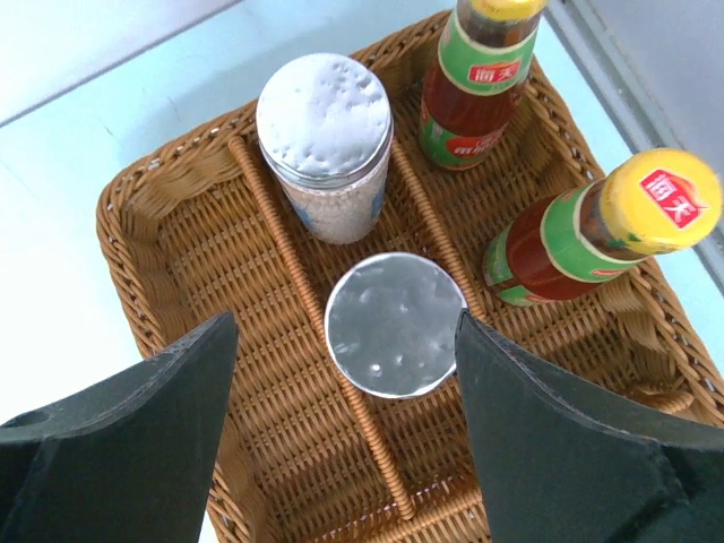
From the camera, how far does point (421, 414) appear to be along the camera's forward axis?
13.00 inches

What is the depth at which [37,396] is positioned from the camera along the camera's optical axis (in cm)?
35.2

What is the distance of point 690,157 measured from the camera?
154 mm

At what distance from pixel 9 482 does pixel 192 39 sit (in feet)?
1.34

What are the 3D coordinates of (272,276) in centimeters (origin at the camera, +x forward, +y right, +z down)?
(34.5, -6.4, 0.4)

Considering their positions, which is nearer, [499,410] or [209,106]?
[499,410]

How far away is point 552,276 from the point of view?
221 millimetres

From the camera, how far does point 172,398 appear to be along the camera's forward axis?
0.09m

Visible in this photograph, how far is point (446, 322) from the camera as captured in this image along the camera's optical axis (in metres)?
0.19

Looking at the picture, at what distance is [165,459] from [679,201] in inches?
6.21

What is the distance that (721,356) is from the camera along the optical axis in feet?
1.11

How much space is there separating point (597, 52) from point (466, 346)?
367mm

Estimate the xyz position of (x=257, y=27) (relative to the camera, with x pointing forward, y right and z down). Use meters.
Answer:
(0.384, -0.083, -0.194)

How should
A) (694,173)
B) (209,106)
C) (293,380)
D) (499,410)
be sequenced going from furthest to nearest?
(209,106)
(293,380)
(694,173)
(499,410)

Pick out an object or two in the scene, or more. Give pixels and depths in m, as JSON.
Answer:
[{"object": "wicker tray", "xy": [148, 216], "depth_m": 0.334}, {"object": "silver-lidded jar", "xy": [393, 322], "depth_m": 0.188}]

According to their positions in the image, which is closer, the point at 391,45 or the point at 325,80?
the point at 325,80

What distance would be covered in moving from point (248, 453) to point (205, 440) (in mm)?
231

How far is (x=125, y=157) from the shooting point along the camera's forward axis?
0.37 m
